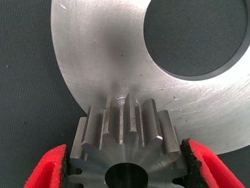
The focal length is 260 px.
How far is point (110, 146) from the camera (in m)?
0.085
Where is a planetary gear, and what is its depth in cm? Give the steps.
Location: (127, 167)
Endpoints: (71, 153), (182, 160)
Size in the image = sqrt((182 - 71)^2 + (160 - 153)^2) = 111 px
Real size ≈ 3.8 cm
Distance from the camera = focal length * real size / size in the image = 260 * 3.8 / 111 = 8.9 cm
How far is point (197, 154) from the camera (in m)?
0.082
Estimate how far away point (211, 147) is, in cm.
13.6
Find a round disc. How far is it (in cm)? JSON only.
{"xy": [106, 10], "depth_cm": 11.7}
